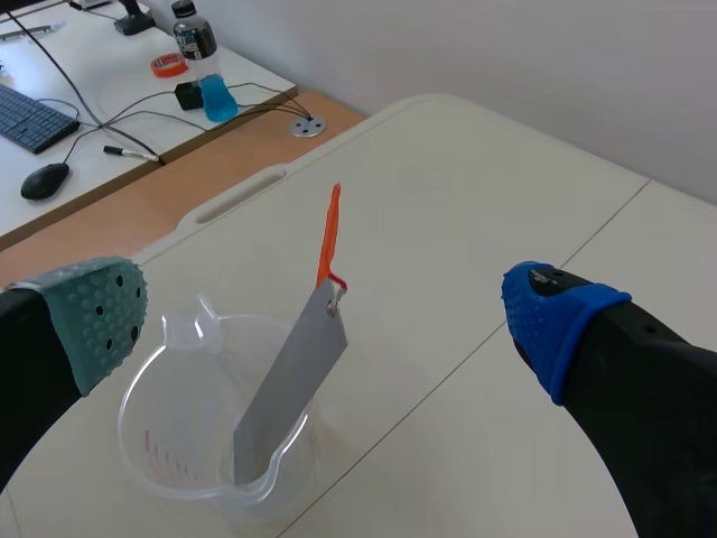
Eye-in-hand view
Before I do anything, I need to know how wide the blue solution is. [inches]
2.2 inches
Which of the mouse or the keyboard is the shorter distance from the camera?
The mouse
How far would I have to move to get from the mouse at [46, 179] to the blue solution at [220, 105] in a straight line (inches)?
14.0 inches
